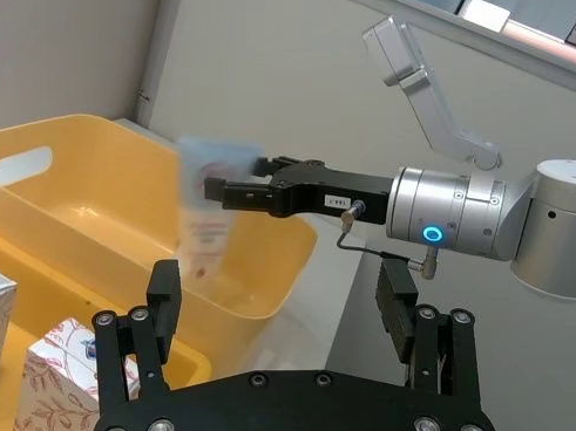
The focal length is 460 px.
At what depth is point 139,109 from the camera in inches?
33.65

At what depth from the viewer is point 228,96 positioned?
0.772 metres

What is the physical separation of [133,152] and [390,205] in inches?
12.13

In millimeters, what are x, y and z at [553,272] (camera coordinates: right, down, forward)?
(172, 37, 307)

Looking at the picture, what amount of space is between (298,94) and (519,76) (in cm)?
30.6

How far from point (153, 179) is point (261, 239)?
0.458ft

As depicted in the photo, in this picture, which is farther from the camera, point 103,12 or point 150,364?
point 103,12

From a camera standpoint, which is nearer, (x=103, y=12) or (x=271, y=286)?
(x=271, y=286)

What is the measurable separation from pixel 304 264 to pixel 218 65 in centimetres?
46.5

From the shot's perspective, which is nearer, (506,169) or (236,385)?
(236,385)

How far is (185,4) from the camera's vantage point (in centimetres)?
74.7

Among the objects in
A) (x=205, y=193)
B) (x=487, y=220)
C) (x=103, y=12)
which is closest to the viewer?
(x=487, y=220)

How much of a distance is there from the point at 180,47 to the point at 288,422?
2.523ft

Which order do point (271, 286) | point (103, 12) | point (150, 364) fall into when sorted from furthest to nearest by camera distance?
point (103, 12) → point (271, 286) → point (150, 364)

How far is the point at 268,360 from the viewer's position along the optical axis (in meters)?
0.466

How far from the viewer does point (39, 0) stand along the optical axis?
54.2 centimetres

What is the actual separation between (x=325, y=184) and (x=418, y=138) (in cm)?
38.5

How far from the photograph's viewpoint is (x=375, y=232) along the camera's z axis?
75.8cm

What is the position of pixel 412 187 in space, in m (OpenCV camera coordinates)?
(0.086, -0.019, 0.325)

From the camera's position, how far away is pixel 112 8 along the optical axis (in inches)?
26.31

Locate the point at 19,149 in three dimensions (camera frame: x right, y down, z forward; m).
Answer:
(-0.261, -0.065, 0.433)

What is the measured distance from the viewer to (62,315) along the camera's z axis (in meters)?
0.347

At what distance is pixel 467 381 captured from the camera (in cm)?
13.4
